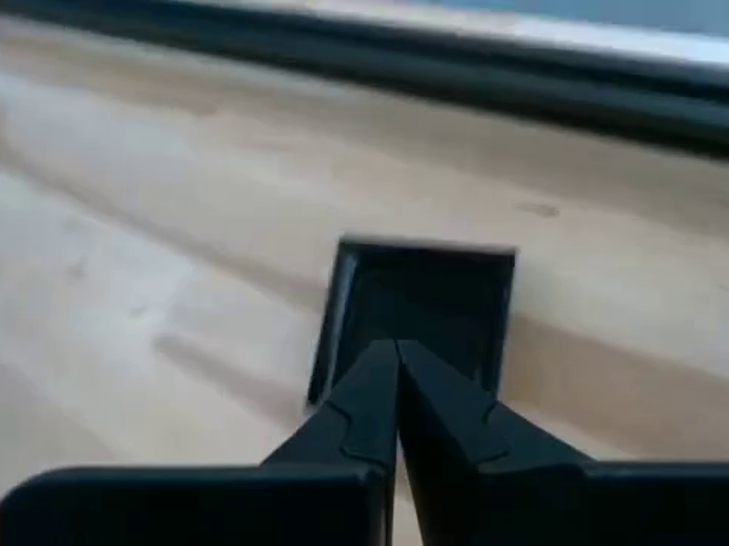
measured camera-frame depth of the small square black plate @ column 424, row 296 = 173 millimeters.
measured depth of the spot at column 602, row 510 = 36 millimeters.
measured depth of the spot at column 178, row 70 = 261 millimeters.
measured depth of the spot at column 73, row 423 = 223 millimeters.
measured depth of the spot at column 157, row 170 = 247 millimeters.
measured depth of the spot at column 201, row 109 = 248 millimeters.
